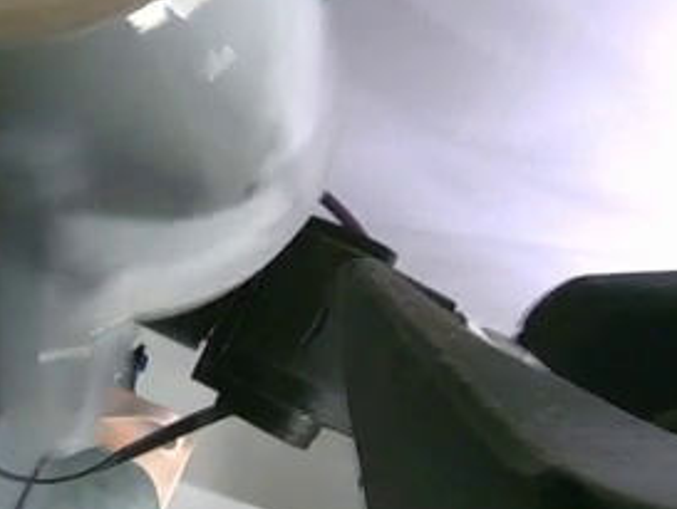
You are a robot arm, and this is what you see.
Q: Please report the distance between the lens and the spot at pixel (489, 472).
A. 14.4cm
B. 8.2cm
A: B
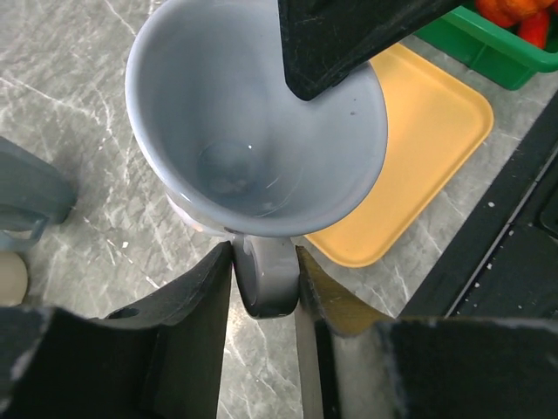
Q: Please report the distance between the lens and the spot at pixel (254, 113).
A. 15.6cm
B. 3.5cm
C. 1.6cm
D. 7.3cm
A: A
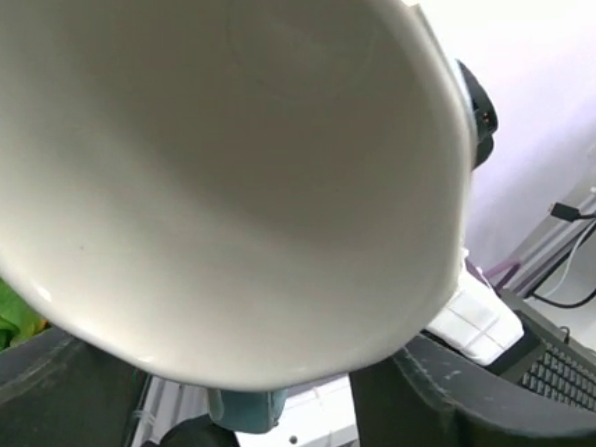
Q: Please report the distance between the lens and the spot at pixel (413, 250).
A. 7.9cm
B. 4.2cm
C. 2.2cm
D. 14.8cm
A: A
